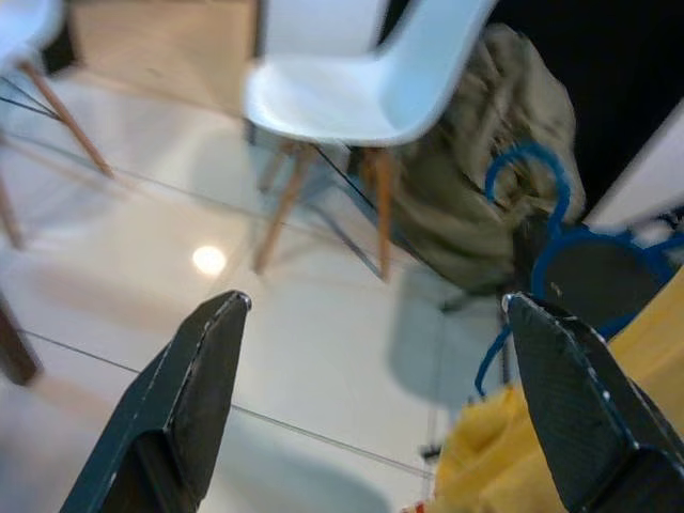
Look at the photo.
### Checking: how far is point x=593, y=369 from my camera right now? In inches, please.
The camera is 3 in from point x=593, y=369.

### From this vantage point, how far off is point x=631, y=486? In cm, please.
It's roughly 7 cm from the lens.

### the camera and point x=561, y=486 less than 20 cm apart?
yep

